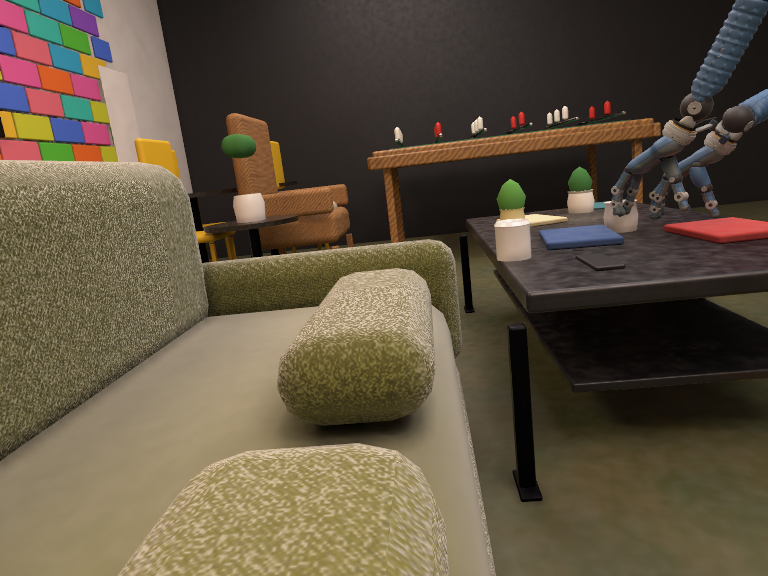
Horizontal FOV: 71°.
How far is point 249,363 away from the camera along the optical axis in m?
1.06

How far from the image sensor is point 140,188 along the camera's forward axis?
1228 mm

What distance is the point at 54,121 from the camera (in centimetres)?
385.9

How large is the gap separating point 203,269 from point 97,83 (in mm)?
3805

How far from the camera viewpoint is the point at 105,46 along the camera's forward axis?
459.6cm

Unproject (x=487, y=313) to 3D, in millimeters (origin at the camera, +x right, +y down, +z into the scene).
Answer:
(527, 130, 2716)

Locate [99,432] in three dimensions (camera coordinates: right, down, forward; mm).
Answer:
(-440, 223, 825)

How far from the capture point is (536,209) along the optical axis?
586.6 cm

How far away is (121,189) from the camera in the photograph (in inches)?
45.32

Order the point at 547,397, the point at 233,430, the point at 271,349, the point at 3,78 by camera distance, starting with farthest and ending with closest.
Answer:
the point at 3,78 > the point at 547,397 > the point at 271,349 > the point at 233,430

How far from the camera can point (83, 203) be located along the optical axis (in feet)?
3.31

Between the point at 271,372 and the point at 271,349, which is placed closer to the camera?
the point at 271,372

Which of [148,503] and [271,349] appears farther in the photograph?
[271,349]

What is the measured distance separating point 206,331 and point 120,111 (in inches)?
165.38

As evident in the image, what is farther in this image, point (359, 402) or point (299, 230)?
point (299, 230)

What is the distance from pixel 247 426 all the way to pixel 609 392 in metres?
1.29

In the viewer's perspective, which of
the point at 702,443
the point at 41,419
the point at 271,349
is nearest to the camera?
the point at 41,419

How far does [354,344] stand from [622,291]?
28.16 inches

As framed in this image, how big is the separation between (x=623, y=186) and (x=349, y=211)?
177.54 inches

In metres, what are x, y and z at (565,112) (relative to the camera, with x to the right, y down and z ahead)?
(1.456, -1.408, 4.278)

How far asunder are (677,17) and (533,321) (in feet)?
16.86

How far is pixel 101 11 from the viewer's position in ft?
15.05

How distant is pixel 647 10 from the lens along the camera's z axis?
17.585 ft
